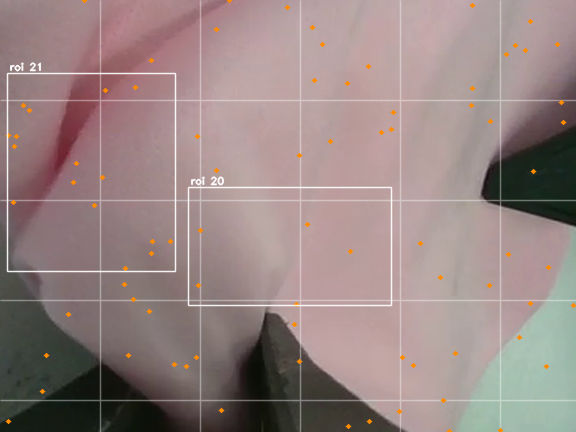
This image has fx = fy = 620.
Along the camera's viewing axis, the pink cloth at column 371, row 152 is 17.3 cm out.
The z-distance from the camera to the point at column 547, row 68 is 21.8 cm.
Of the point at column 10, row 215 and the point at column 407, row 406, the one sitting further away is the point at column 407, row 406.
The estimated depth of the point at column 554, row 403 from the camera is 44.3 cm.
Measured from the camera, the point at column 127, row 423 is 8.2 cm away.
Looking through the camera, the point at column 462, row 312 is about 23.9 cm away.
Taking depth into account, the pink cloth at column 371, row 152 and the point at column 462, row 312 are 9.6 cm apart.
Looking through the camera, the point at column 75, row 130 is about 11.5 cm away.
